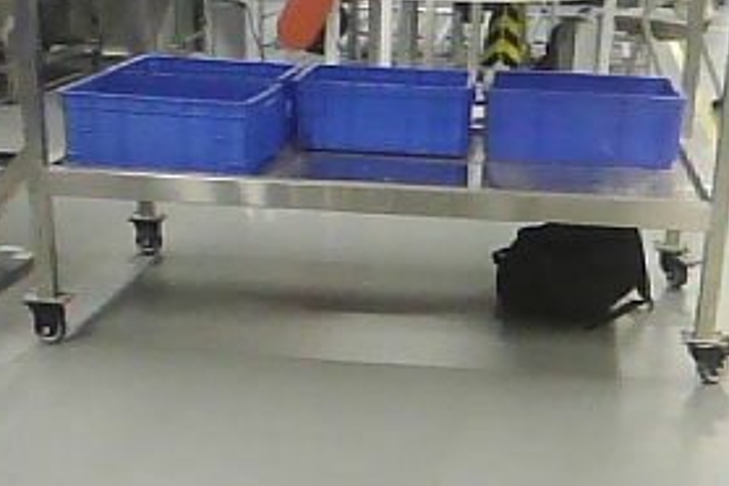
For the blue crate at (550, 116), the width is 0.21 m.
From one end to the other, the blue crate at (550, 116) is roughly 0.44 m.
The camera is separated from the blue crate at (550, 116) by 2.89 m.
